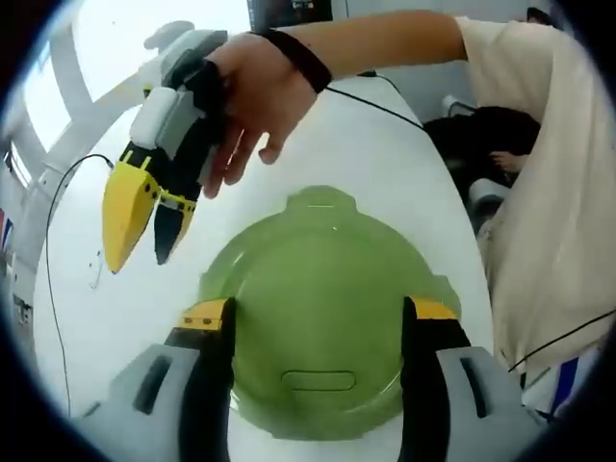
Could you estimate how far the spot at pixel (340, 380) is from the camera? 0.091 metres
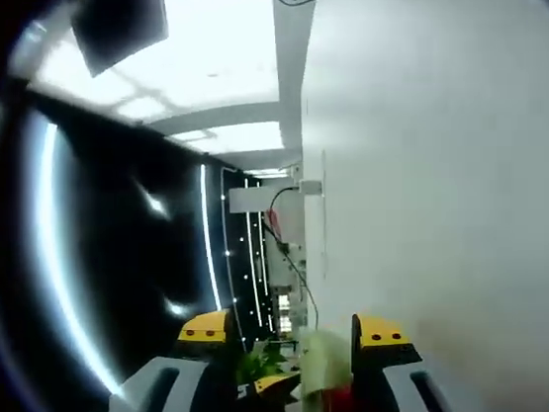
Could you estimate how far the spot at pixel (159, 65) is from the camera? 1.121 metres
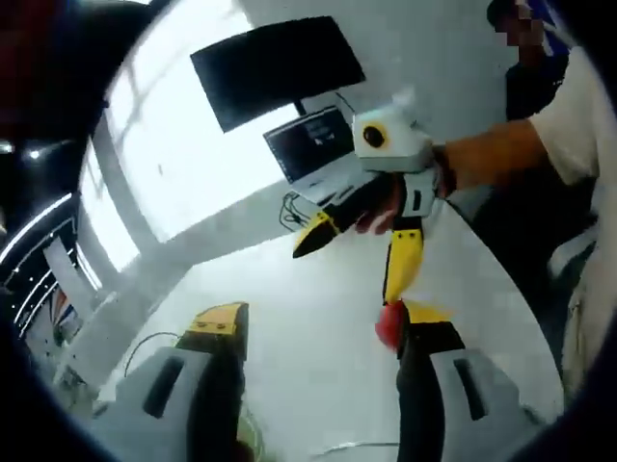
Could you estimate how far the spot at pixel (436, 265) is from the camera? 0.315 metres
